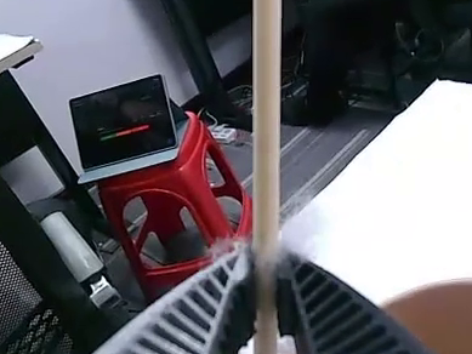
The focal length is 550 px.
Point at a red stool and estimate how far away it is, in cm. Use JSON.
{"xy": [171, 187], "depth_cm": 125.5}
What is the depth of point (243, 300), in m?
0.11
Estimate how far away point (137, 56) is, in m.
1.95
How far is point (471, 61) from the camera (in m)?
1.77
